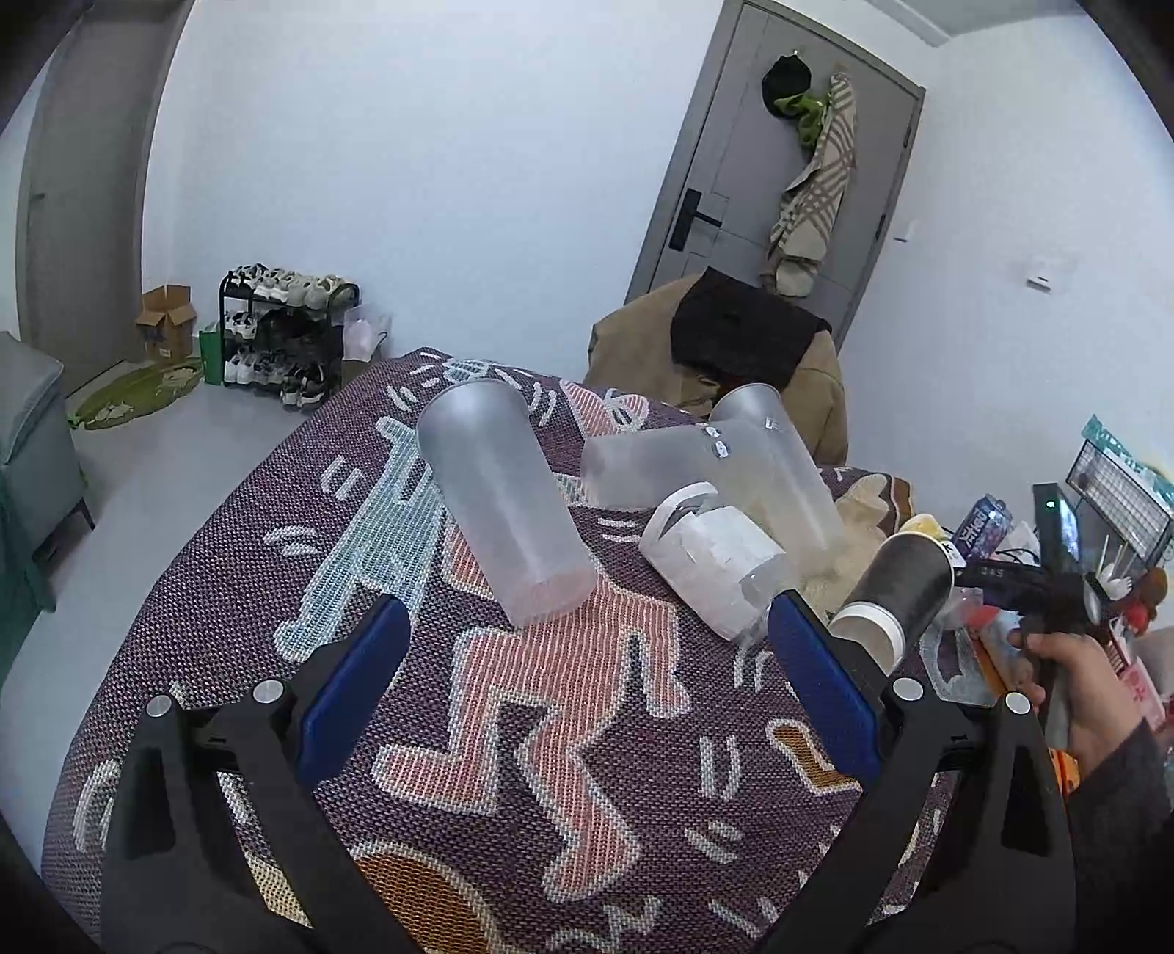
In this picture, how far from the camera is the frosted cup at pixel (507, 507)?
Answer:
It's about 25.4cm away.
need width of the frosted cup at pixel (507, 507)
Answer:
About 6.9cm, judging by the image.
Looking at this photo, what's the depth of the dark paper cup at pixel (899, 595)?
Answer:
The dark paper cup at pixel (899, 595) sits about 26.2cm away.
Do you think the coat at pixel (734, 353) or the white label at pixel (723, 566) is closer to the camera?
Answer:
The white label is in front.
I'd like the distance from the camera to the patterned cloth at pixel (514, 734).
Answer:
19.6cm from the camera.
